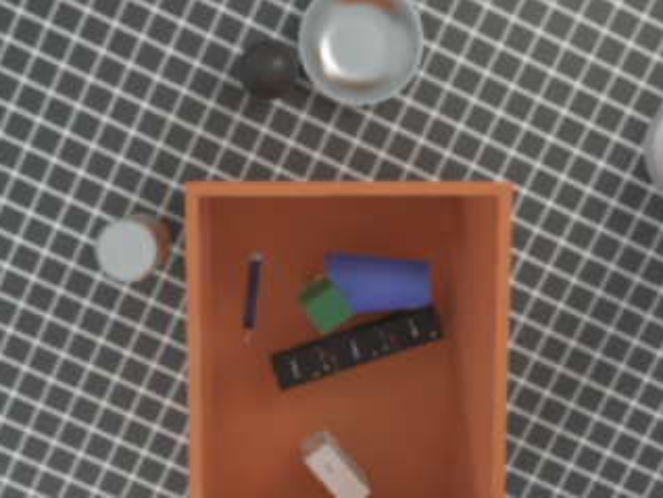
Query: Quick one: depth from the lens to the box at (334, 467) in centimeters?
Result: About 105.7 cm.
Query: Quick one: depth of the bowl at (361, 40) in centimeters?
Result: About 109.9 cm.
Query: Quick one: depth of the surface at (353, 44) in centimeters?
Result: About 109.9 cm.
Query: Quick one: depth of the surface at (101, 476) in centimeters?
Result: About 111.7 cm.
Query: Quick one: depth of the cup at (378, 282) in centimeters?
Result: About 100.9 cm.
